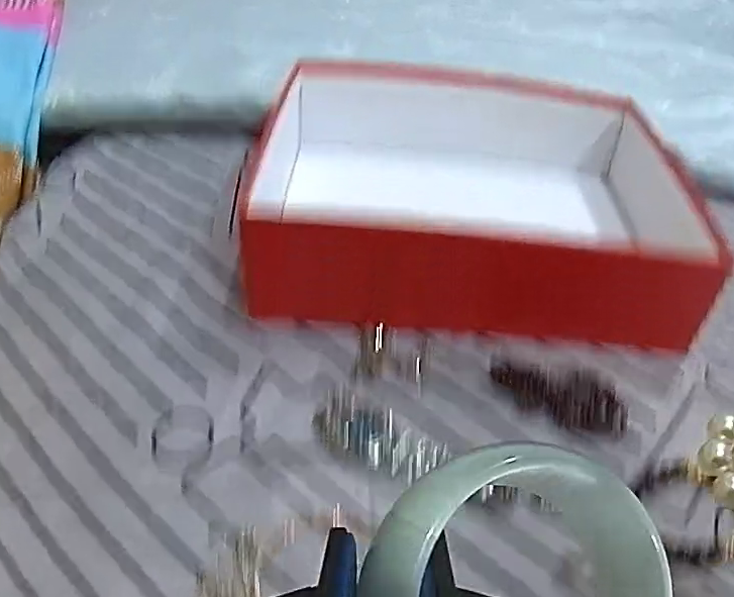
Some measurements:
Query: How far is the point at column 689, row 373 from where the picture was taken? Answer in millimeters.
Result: 289 millimeters
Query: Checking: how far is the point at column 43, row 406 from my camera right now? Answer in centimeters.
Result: 24.8 centimeters
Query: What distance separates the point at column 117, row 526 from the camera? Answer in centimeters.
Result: 21.1 centimeters
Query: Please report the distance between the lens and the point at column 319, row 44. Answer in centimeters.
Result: 48.4 centimeters
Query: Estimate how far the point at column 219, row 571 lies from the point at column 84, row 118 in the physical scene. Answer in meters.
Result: 0.354 meters
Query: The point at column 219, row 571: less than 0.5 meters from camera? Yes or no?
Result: Yes
